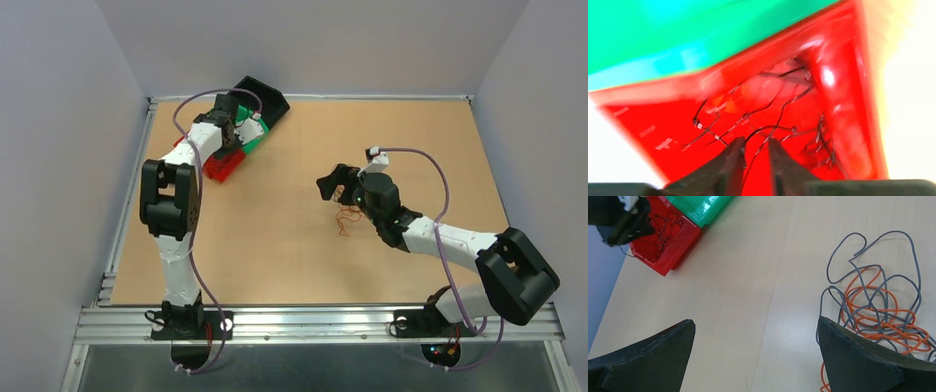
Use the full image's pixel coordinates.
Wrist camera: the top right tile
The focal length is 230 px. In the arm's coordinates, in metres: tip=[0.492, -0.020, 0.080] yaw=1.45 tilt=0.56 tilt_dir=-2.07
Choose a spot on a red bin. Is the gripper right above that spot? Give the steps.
Red bin: pixel (645, 119)
Spot straight below the gripper: (789, 100)
Gap right in the image ≈ -0.098 m
Gap up in the image ≈ -0.012 m
Image right, in the arm's axes = (cos(yaw), sin(yaw)) = (cos(1.45), sin(1.45)) = (0.121, 0.993)
Image up, in the arm's axes = (-sin(yaw), cos(yaw)) = (-0.993, 0.121)
Move = gap right × image right + gap up × image up = -0.098 × (0.121, 0.993) + (-0.012) × (-0.993, 0.121) = (0.000, -0.099) m
New position = tip + move = (0.492, -0.020) + (0.000, -0.099) = (0.492, -0.119) m
Length of the move = √(0.000² + (-0.099)²) = 0.099 m
Lined up (within 0.02 m)? 0.099 ≥ 0.02, so no
